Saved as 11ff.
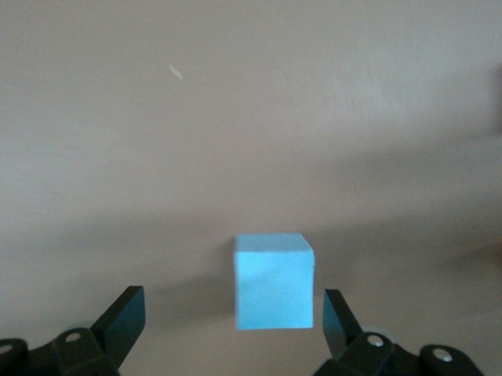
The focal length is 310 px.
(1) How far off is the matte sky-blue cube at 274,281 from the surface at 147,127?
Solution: about 173 millimetres
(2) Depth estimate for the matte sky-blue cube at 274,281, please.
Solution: about 228 millimetres
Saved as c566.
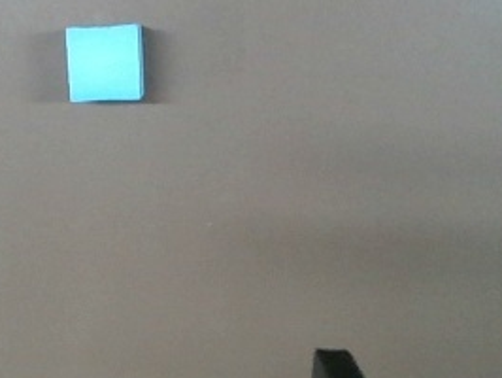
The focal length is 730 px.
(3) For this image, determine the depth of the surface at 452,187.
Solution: about 698 millimetres
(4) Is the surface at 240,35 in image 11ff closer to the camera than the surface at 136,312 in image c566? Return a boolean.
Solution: true
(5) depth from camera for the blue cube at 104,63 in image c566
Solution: about 577 millimetres
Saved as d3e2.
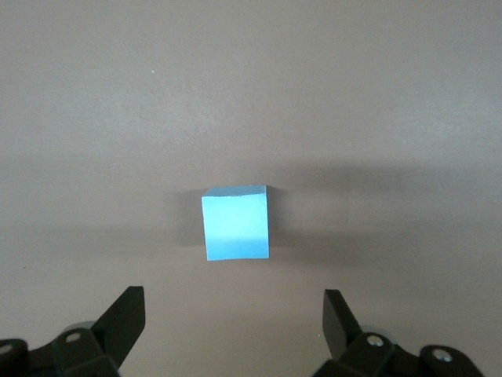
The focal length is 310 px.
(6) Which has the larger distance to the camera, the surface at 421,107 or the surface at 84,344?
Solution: the surface at 421,107
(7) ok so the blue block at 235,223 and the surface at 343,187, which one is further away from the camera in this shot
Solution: the surface at 343,187
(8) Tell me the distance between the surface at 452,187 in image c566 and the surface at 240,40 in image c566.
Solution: about 234 millimetres
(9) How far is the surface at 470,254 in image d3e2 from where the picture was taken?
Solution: about 333 millimetres
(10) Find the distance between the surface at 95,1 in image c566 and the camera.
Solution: about 629 millimetres
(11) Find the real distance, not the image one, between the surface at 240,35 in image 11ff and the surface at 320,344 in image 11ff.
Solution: about 301 millimetres
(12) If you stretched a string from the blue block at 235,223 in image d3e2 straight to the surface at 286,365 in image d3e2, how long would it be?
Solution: about 204 millimetres
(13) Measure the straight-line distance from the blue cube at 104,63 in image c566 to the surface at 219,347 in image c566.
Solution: about 291 millimetres
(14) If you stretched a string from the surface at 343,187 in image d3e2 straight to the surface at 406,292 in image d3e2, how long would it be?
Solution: about 141 millimetres
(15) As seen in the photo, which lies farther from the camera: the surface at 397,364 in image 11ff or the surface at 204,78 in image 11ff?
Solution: the surface at 204,78 in image 11ff
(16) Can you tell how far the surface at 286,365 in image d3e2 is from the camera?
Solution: about 357 millimetres
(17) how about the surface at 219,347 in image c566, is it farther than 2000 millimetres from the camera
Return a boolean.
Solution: false
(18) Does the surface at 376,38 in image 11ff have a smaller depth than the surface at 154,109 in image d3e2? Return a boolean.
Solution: true
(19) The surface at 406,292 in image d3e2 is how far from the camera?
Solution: about 341 millimetres
